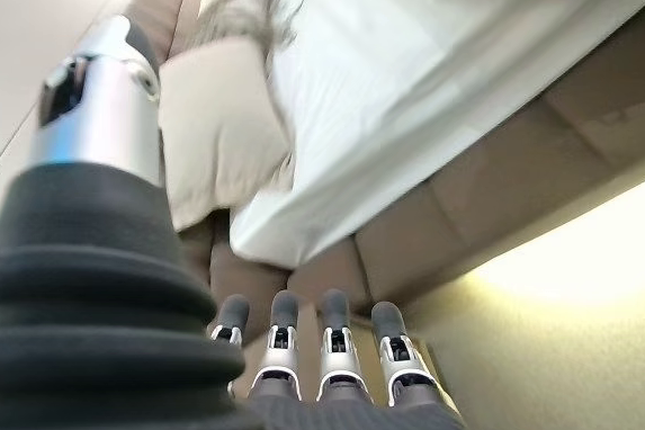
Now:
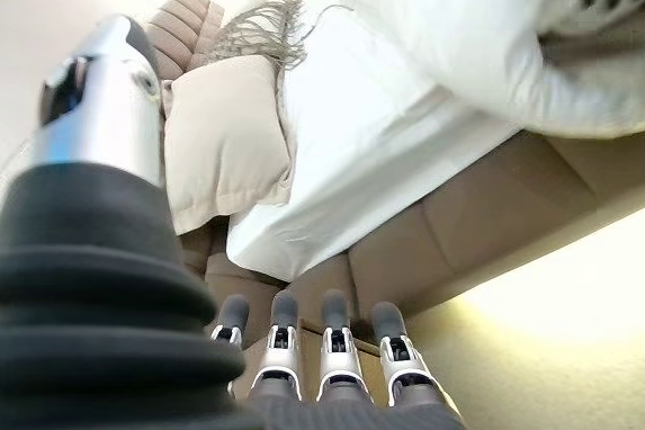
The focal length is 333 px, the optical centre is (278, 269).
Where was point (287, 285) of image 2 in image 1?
[292, 273]
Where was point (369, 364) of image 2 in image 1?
hidden
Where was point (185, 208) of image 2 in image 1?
[184, 201]
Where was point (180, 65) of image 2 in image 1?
[162, 51]
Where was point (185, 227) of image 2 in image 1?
[185, 221]
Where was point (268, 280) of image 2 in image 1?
[273, 269]
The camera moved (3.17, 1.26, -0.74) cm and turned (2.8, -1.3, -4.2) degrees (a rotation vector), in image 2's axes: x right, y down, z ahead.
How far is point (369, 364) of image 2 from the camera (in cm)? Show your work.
Same point in image 1: hidden, so can't triangulate
Estimated depth ≈ 56.9 cm
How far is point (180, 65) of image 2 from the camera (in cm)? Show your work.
Same point in image 1: (162, 51)
Lens distortion: small
Corrected for the turn = (162, 51) rotated by (-2.8, 1.3, 4.2) degrees = (189, 68)
Shift in x = 189 - 180 = 9 px, too small to triangulate
Estimated depth ≈ 116.0 cm
